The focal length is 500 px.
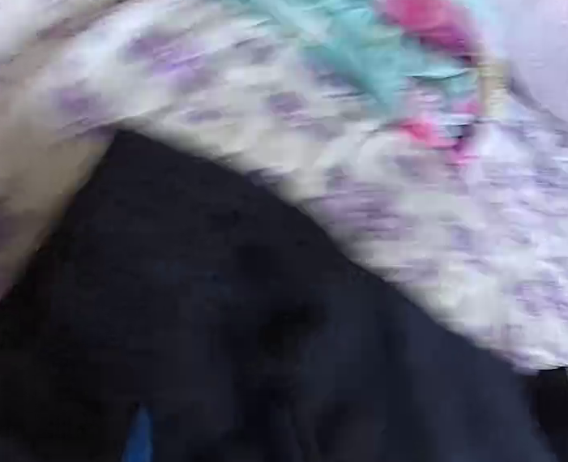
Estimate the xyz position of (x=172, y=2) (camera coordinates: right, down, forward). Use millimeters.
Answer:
(-79, -177, 347)

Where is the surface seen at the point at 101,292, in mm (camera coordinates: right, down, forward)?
(-52, 17, 136)

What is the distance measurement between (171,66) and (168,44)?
0.081 feet

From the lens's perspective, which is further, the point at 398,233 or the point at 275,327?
the point at 398,233

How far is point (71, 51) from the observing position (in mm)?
232

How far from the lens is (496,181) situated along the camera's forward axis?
0.53 meters

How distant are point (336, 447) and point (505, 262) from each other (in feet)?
1.04

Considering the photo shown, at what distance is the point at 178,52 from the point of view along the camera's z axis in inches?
12.10

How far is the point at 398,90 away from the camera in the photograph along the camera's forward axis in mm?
420

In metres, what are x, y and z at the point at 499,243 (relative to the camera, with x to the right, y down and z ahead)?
(0.197, 0.006, 0.425)

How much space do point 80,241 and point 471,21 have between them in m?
0.47

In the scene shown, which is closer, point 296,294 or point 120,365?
point 120,365

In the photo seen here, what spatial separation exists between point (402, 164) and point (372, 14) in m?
0.14

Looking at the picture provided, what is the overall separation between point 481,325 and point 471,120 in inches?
8.21

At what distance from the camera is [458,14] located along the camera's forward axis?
0.42 m

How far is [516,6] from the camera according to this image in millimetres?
695

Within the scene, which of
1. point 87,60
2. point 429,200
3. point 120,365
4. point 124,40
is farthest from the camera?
point 429,200

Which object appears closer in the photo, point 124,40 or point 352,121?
point 124,40

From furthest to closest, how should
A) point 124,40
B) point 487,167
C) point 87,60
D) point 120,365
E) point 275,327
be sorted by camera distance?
point 487,167
point 124,40
point 87,60
point 275,327
point 120,365

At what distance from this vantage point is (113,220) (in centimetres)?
14.7

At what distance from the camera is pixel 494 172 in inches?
21.59

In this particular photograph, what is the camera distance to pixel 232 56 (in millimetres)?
345

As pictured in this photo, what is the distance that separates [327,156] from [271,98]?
0.06 meters
